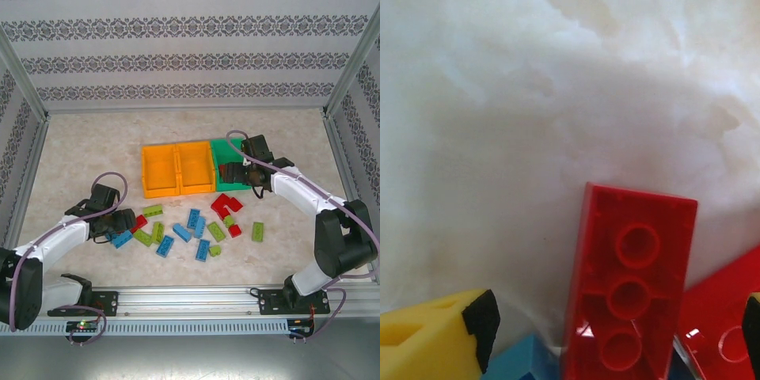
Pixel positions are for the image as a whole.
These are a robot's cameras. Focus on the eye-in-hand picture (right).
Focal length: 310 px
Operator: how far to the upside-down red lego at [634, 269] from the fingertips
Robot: 0.5 in
